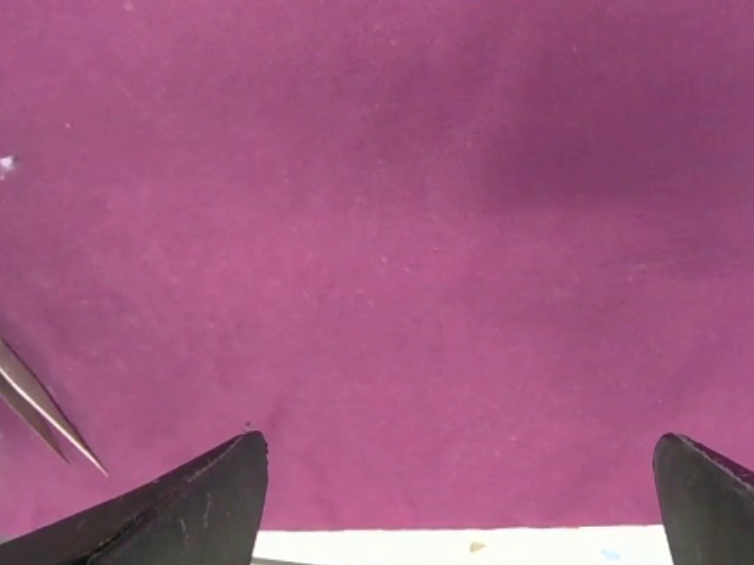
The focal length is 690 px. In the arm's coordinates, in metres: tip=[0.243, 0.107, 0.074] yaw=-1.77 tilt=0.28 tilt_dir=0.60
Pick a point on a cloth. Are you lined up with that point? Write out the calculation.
Cloth: pixel (470, 217)
Spot straight below the gripper: (506, 286)
Gap right in the picture ≈ -0.010 m
Gap up in the picture ≈ 0.021 m
Picture right, in the arm's axes = (cos(yaw), sin(yaw)) = (cos(-1.77), sin(-1.77)) = (-0.198, -0.980)
Picture up, in the arm's axes = (-sin(yaw), cos(yaw)) = (0.980, -0.198)
Move = gap right * picture right + gap up * picture up = -0.010 * (-0.198, -0.980) + 0.021 * (0.980, -0.198) = (0.023, 0.006) m
New position = tip + move = (0.243, 0.107) + (0.023, 0.006) = (0.266, 0.113) m
Distance to move = sqrt(0.023^2 + 0.006^2) = 0.024 m
Lined up (within 0.02 m)? 0.024 >= 0.02, so no
